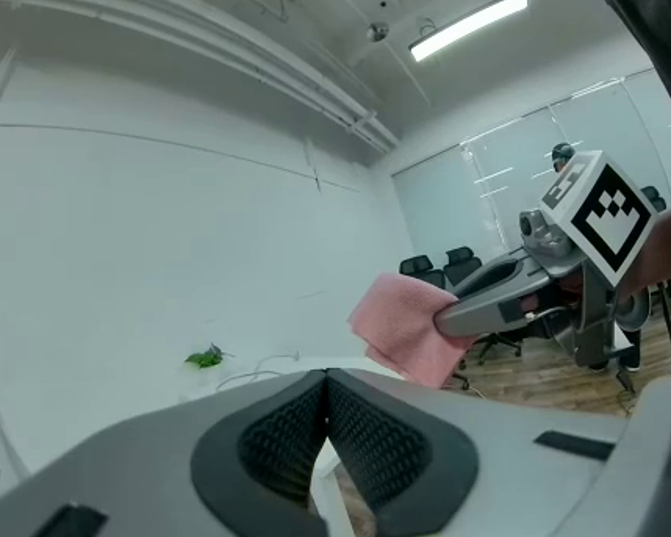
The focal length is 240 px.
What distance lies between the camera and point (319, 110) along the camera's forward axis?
7.001 ft

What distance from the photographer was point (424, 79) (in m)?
2.794

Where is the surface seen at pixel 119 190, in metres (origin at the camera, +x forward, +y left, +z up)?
(0.926, 1.133, 0.409)

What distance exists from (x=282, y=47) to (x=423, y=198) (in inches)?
96.68

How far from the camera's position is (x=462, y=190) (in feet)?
9.201

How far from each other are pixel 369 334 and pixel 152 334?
1175 millimetres

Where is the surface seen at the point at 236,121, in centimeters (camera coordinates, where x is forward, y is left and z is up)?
(170.7, 82.7, 125.8)

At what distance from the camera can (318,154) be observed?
253.7 centimetres

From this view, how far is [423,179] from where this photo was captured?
3060mm

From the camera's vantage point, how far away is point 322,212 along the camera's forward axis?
2284mm

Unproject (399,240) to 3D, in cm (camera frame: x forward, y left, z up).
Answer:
(328.4, -90.9, 39.5)

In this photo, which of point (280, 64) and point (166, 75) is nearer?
point (166, 75)

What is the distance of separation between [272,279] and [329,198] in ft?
4.056

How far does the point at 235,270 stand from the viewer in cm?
139.2

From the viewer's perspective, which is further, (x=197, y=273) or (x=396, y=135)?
(x=396, y=135)

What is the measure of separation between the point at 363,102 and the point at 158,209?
2.933m

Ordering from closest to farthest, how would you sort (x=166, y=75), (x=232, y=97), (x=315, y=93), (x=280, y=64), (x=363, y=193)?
(x=166, y=75), (x=280, y=64), (x=232, y=97), (x=315, y=93), (x=363, y=193)

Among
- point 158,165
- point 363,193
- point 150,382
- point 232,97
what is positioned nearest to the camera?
point 150,382

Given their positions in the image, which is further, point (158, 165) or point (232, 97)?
point (232, 97)

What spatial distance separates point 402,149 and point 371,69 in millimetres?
1203

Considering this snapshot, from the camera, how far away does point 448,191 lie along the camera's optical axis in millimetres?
2900

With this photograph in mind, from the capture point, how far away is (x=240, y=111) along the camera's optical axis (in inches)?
69.11

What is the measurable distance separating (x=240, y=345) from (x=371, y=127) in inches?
113.98
